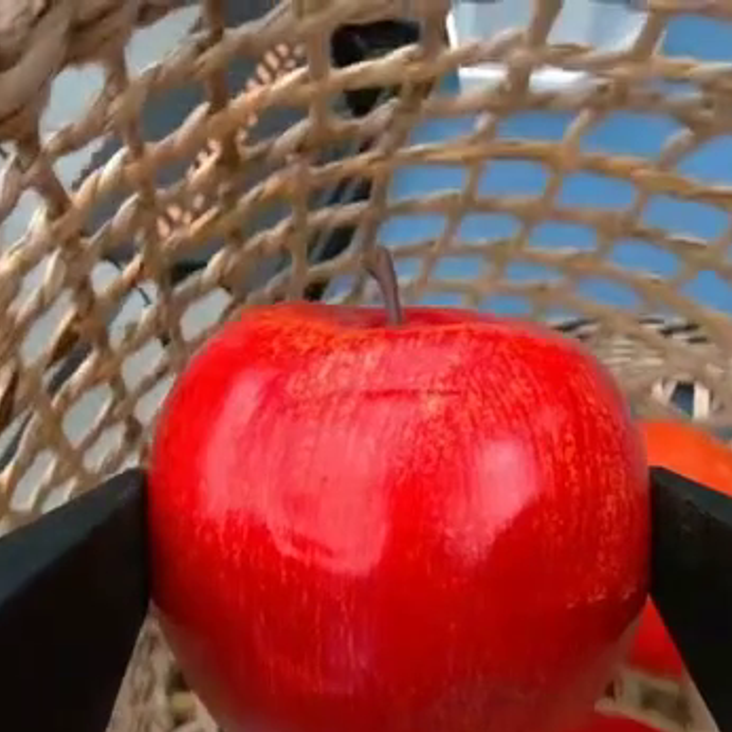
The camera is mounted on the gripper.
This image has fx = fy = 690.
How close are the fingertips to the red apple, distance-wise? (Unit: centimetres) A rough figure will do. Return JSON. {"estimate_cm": 3}
